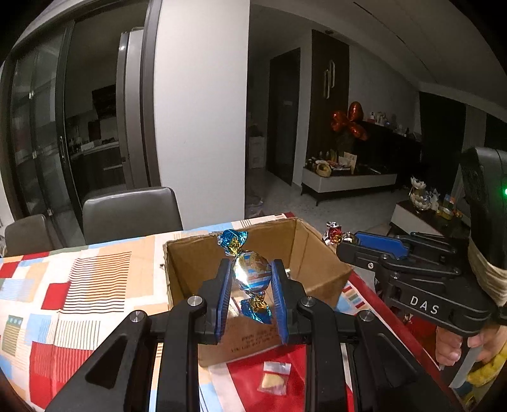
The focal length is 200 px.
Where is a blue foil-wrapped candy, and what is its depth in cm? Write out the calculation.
Pixel: (252, 269)
Endpoints: (236, 281), (271, 268)
Span in pixels = sqrt((271 - 236)^2 + (281 - 268)^2) = 37 px
True span ≈ 2.2 cm
Distance = focal length * true span / span in pixels = 200 * 2.2 / 37 = 11.9 cm
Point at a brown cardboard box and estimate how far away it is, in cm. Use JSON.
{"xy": [192, 259], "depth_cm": 29.6}
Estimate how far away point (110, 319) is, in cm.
27.1
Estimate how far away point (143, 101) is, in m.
0.894
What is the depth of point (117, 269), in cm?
39.3
